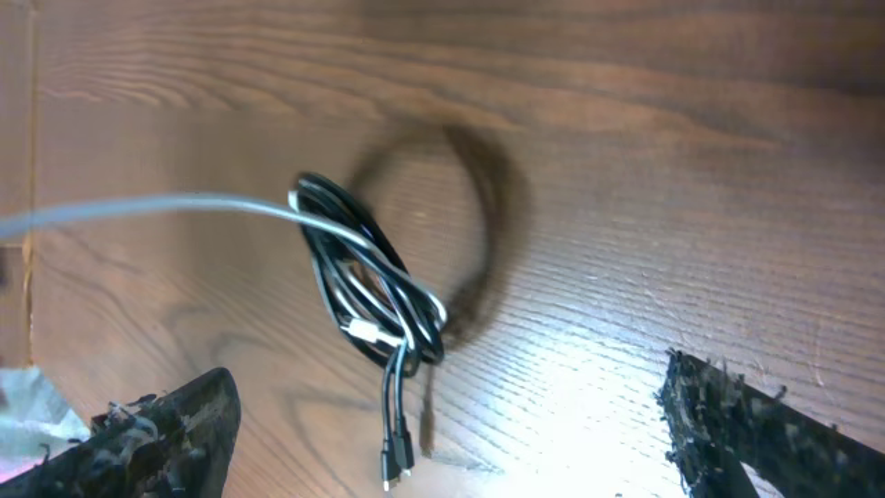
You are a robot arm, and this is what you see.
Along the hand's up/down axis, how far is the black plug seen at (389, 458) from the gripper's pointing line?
149 mm down

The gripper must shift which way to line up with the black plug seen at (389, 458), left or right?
left

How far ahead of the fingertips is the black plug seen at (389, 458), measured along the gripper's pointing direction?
113 mm

